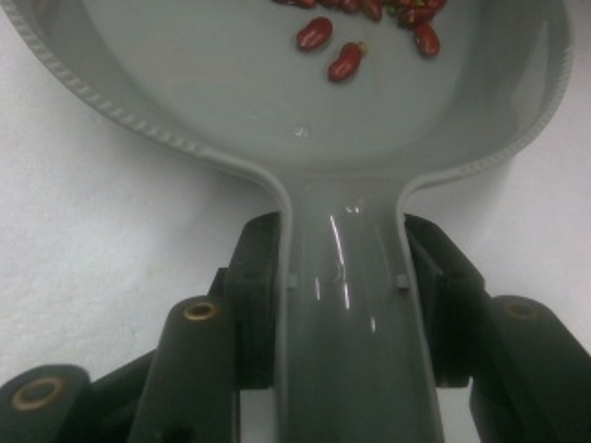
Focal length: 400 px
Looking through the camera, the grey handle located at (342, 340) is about 77 millimetres away.
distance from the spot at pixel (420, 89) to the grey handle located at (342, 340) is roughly 116 millimetres
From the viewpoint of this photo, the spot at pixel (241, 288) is 74 millimetres away.
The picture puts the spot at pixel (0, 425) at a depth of 48 millimetres.
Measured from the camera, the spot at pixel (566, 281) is 139 millimetres away.
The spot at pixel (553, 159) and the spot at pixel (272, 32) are 120 millimetres apart.
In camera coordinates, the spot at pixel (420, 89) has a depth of 157 millimetres.
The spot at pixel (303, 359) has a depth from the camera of 76 millimetres.
